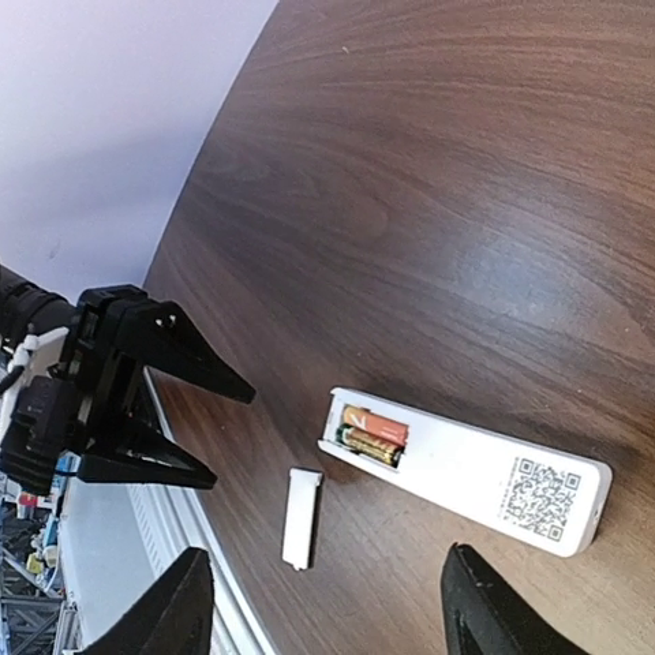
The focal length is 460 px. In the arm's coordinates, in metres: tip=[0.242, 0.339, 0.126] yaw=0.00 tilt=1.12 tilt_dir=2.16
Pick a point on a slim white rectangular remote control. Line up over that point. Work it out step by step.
Slim white rectangular remote control: at (539, 494)
Spot straight below the gripper: (521, 539)
Error right in the image ≈ 0.009 m
Error up in the image ≈ 0.016 m
Image right, in the arm's axes = (cos(yaw), sin(yaw)) = (cos(0.00), sin(0.00)) = (1.000, 0.000)
Image up, in the arm's axes = (-sin(yaw), cos(yaw)) = (0.000, 1.000)
Move = error right × image right + error up × image up = 0.009 × (1.000, 0.000) + 0.016 × (0.000, 1.000) = (0.009, 0.016) m
Target = tip + move = (0.242, 0.339) + (0.009, 0.016) = (0.251, 0.355) m
Length of the move = √(0.009² + 0.016²) = 0.018 m
Lined up before moving (within 0.02 m)? 0.018 < 0.02, so yes
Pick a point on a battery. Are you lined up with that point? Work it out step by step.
Battery: at (378, 449)
Spot straight below the gripper: (521, 539)
Error right in the image ≈ -0.069 m
Error up in the image ≈ 0.046 m
Image right, in the arm's axes = (cos(yaw), sin(yaw)) = (cos(0.00), sin(0.00)) = (1.000, 0.000)
Image up, in the arm's axes = (-sin(yaw), cos(yaw)) = (0.000, 1.000)
Move = error right × image right + error up × image up = -0.069 × (1.000, 0.000) + 0.046 × (0.000, 1.000) = (-0.069, 0.046) m
Target = tip + move = (0.242, 0.339) + (-0.069, 0.046) = (0.173, 0.385) m
Length of the move = √((-0.069)² + 0.046²) = 0.083 m
Lined up (within 0.02 m)? 0.083 ≥ 0.02, so no
